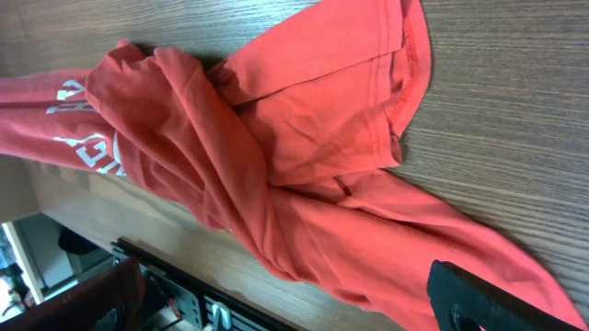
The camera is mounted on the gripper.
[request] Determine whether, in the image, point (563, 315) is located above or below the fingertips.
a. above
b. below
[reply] b
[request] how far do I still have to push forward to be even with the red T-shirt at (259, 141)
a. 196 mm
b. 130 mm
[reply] a
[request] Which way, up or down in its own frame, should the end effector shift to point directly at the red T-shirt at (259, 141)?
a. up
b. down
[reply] b
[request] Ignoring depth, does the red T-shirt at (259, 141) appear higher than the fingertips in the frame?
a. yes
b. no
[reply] a
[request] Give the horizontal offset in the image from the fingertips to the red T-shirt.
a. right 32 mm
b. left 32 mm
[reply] b
